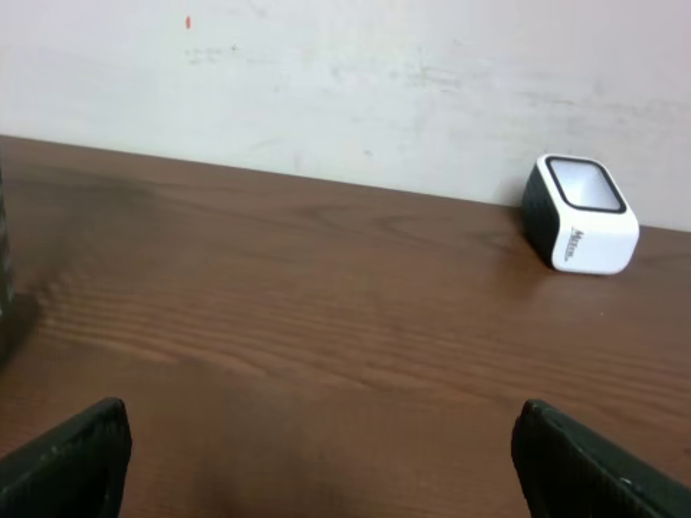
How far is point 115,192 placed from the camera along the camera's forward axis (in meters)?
0.502

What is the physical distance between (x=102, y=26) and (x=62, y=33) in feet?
0.171

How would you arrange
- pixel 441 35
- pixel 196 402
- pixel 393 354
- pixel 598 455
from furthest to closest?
1. pixel 441 35
2. pixel 393 354
3. pixel 196 402
4. pixel 598 455

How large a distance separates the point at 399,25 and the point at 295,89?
13.7 centimetres

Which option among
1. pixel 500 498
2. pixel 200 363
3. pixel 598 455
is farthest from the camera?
pixel 200 363

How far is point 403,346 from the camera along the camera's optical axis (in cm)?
36.5

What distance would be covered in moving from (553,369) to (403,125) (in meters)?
0.335

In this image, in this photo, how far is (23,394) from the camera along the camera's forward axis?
0.897 ft

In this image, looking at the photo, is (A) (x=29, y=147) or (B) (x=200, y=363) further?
(A) (x=29, y=147)

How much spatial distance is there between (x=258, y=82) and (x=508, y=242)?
346 millimetres

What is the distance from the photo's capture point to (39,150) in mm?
567

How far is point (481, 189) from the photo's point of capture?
0.616m

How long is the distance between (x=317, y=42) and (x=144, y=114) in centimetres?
23.4

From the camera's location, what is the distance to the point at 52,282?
1.190ft

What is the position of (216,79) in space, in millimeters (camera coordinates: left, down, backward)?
(155, -215, -551)

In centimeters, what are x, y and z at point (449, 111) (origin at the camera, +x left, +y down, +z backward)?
(-12.4, -17.7, -56.7)

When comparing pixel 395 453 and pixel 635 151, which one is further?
pixel 635 151

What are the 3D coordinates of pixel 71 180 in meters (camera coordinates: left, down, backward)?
(0.311, -0.089, -0.509)

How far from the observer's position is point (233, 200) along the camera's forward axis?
525mm

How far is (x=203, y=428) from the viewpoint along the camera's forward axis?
0.902 feet

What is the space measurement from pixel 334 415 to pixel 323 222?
25.6cm

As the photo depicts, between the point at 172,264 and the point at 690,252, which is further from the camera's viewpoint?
the point at 690,252

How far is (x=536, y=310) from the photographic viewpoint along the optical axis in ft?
1.414
